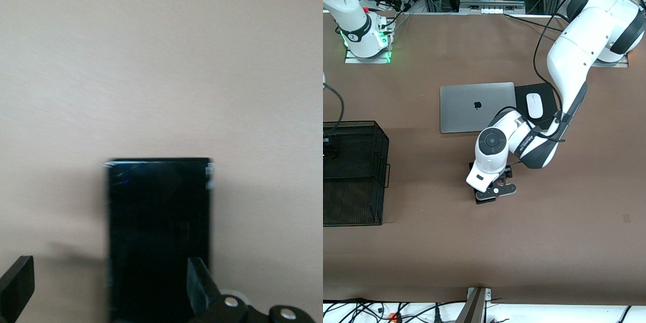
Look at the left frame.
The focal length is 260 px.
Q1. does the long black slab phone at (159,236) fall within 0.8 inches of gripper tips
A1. no

